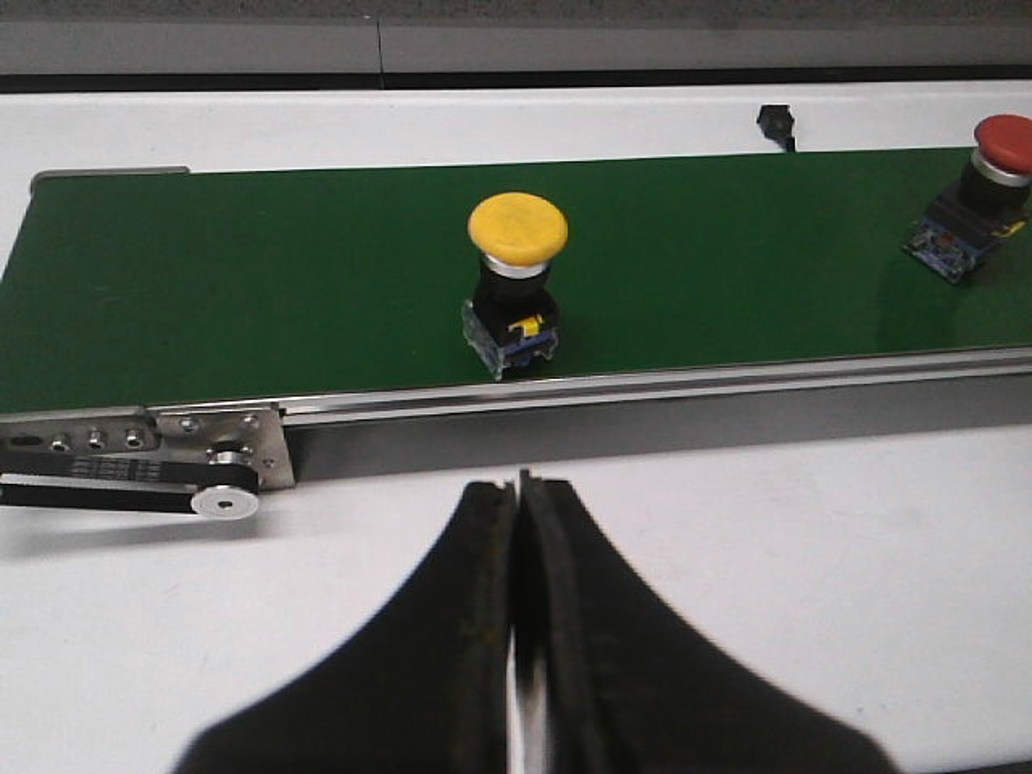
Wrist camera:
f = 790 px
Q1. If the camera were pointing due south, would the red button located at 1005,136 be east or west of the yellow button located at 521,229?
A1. west

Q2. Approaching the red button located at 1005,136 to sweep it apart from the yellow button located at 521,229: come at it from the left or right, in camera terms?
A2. left

